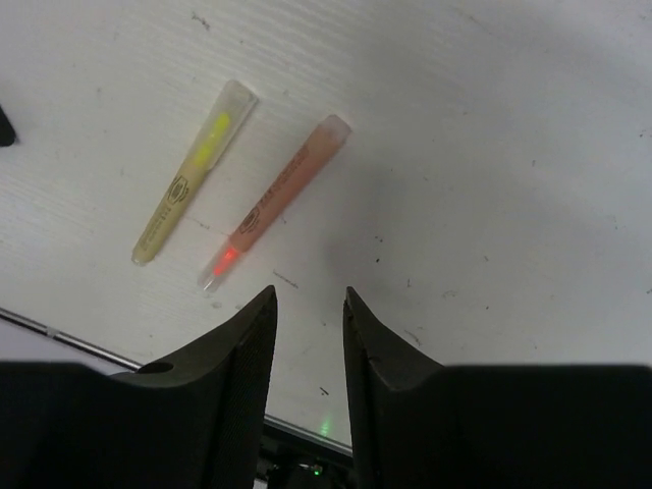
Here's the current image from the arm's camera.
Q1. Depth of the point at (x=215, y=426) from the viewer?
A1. approximately 68 mm

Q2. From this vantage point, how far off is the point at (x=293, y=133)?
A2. approximately 165 mm

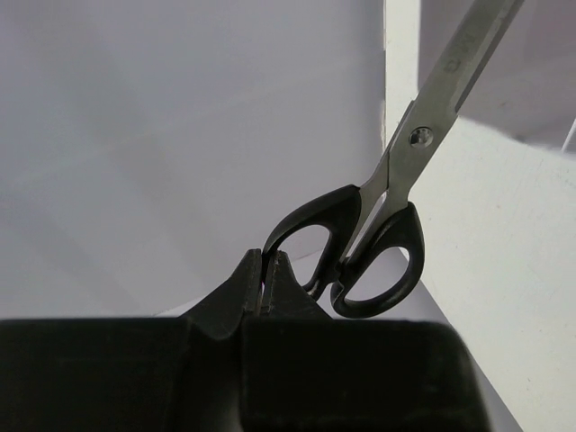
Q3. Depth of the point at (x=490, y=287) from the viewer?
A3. approximately 393 mm

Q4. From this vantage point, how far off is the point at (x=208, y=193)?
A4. approximately 540 mm

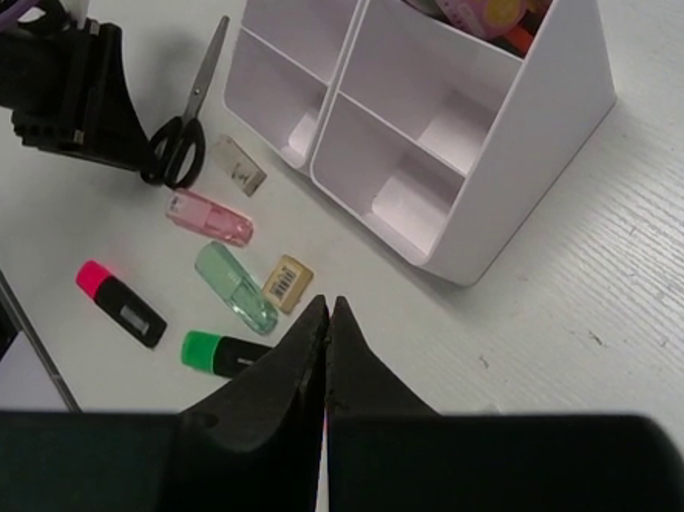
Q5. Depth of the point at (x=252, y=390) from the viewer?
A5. approximately 88 mm

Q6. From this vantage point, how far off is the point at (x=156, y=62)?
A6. approximately 552 mm

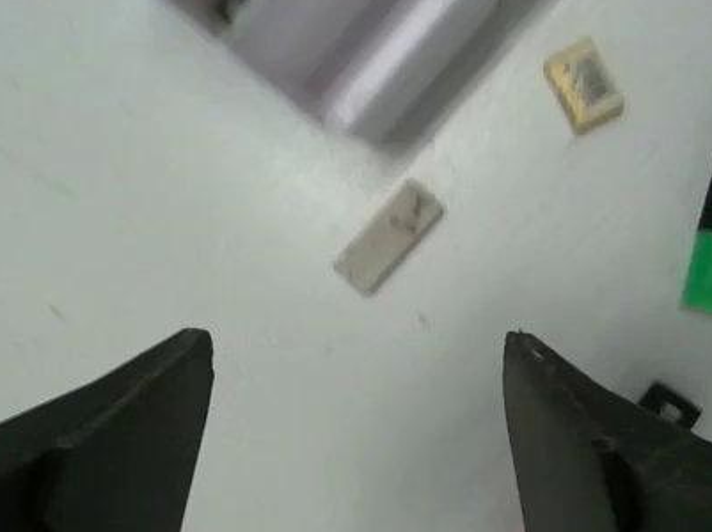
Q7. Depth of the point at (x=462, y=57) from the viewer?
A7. approximately 311 mm

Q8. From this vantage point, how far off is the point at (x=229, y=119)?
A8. approximately 337 mm

